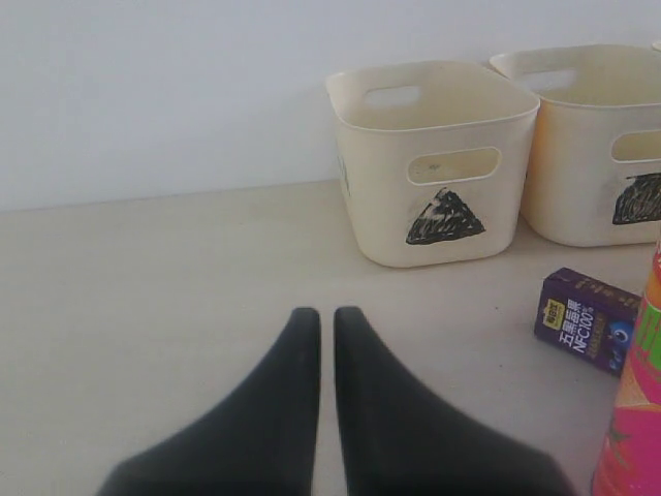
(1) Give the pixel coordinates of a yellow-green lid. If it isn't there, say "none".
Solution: none
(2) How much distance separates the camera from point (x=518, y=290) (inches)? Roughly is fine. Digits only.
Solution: 18
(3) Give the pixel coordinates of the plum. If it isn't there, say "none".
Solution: none
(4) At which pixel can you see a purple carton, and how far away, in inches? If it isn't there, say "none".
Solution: (x=587, y=321), 14 inches
